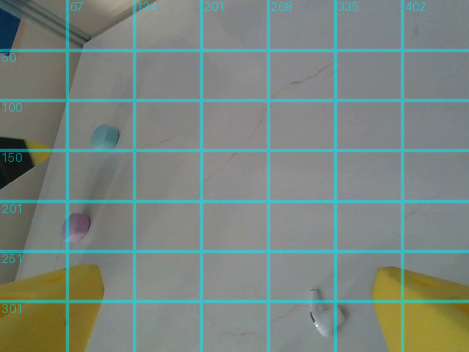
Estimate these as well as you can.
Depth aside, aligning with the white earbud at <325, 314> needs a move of 7cm right and 12cm down.
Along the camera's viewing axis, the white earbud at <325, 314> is 22cm out.
